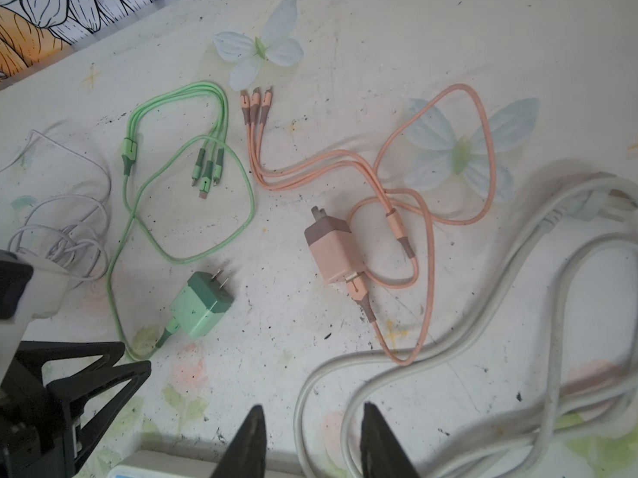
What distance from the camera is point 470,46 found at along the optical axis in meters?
0.272

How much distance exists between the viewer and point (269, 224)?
29.0cm

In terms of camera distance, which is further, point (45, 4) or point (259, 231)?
point (45, 4)

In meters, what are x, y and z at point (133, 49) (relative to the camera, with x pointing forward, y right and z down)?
(0.388, -0.245, -0.233)

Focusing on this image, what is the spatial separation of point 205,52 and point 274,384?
35.8 centimetres

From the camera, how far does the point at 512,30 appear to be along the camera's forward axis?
0.867ft

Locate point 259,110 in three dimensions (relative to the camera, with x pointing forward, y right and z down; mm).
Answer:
(318, -65, -128)

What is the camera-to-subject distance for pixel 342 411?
241 mm

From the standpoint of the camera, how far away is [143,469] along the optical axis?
0.248m

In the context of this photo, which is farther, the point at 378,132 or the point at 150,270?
the point at 150,270

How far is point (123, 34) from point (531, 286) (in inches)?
21.41

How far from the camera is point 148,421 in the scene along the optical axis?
28.5 cm

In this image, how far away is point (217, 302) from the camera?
26.3 cm

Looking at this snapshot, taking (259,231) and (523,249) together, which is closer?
(523,249)

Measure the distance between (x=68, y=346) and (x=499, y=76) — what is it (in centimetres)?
41.5

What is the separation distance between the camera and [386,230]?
26.0 centimetres

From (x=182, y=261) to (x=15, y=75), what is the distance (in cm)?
47.8

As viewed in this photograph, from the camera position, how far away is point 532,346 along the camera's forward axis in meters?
0.216

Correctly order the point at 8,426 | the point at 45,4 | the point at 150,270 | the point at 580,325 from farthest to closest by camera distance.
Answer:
the point at 45,4, the point at 150,270, the point at 580,325, the point at 8,426

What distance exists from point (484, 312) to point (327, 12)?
1.033 ft

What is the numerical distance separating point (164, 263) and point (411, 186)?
10.48 inches

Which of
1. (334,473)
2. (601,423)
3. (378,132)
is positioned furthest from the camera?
(378,132)

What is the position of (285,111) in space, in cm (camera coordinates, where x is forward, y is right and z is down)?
(31.0, -3.6, -12.4)
